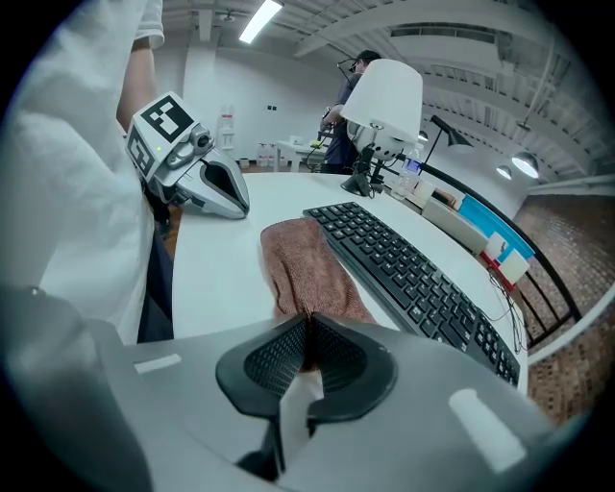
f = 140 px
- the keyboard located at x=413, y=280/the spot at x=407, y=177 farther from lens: the spot at x=407, y=177
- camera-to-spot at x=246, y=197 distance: 204 millimeters
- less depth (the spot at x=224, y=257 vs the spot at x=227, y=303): the spot at x=227, y=303
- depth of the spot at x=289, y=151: 1196 millimeters
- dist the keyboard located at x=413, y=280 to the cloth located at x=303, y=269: 137 millimeters
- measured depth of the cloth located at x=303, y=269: 141 millimeters
